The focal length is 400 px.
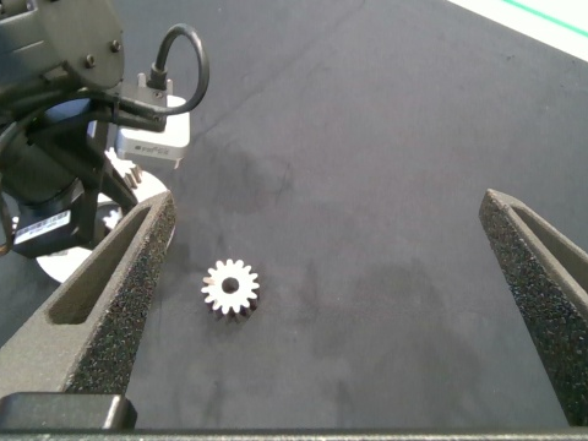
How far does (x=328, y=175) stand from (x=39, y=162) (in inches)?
11.13

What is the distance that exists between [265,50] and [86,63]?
1.266ft

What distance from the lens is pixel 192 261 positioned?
39.2cm

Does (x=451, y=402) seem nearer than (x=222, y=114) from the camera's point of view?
Yes

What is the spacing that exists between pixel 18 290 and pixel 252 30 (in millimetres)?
441

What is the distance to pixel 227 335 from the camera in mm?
360

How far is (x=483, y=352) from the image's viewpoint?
1.197 feet

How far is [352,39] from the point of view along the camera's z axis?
0.570m

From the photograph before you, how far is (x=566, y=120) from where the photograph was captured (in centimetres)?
51.4

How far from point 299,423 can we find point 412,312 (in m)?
0.144

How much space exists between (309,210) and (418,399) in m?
0.207

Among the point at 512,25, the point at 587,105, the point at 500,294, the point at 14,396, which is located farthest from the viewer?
the point at 512,25

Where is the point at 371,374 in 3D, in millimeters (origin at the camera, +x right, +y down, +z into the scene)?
(69, 136, 350)

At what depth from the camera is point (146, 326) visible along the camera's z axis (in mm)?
358

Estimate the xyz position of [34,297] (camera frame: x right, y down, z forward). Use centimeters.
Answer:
(-24.1, 7.1, 36.6)

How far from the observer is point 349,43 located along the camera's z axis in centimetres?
56.5

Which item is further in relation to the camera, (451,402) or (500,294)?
(500,294)

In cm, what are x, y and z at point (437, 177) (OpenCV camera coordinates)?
(16.6, -5.0, 45.9)

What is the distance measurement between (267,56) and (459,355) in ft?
1.422

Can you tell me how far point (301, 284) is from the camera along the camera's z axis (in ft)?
1.267

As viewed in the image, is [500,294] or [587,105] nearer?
[500,294]

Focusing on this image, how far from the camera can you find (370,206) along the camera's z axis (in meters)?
0.434

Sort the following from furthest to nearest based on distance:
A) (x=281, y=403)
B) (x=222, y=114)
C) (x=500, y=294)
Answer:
1. (x=222, y=114)
2. (x=500, y=294)
3. (x=281, y=403)
